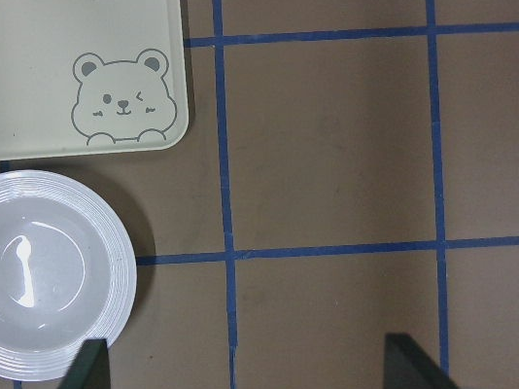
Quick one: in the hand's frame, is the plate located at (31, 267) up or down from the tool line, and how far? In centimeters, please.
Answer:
6.7 centimetres down
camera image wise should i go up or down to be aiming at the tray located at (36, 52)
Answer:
up
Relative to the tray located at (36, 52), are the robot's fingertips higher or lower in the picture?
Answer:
lower
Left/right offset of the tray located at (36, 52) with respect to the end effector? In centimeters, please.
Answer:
20.3 centimetres left
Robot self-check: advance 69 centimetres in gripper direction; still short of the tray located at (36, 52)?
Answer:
no
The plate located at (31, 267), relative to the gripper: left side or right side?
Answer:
left
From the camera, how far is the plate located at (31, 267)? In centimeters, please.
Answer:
roughly 49.7 centimetres
